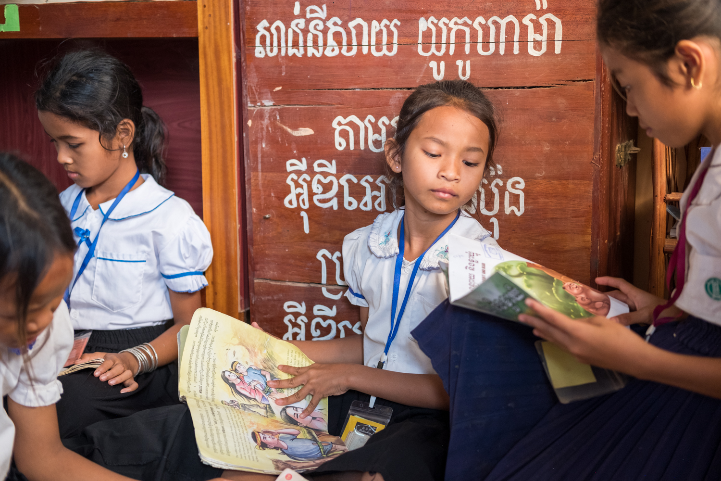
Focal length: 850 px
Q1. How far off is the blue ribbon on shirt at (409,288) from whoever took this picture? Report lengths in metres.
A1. 1.24 m

